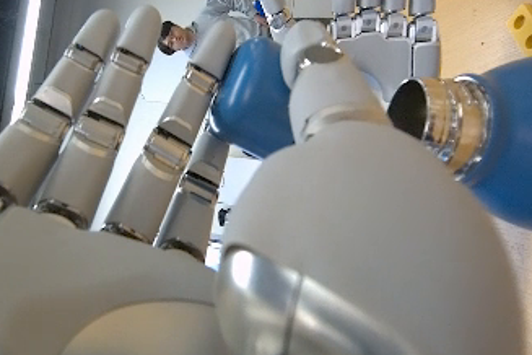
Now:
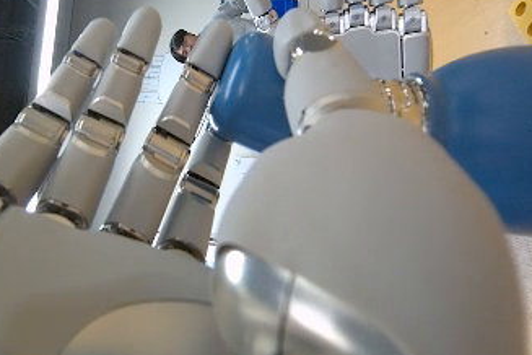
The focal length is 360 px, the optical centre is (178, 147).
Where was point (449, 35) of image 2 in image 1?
[445, 43]
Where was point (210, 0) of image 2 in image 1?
out of view
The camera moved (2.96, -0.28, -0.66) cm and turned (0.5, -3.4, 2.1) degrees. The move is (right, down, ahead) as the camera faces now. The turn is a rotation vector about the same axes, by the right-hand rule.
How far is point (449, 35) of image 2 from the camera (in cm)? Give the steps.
Same point in image 1: (445, 43)
Lens distortion: small, but non-square pixels can throw off triangulation
Depth by eye ≈ 50.3 cm
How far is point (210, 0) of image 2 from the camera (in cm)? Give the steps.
Same point in image 1: out of view, so can't triangulate
Depth by eye ≈ 395.4 cm
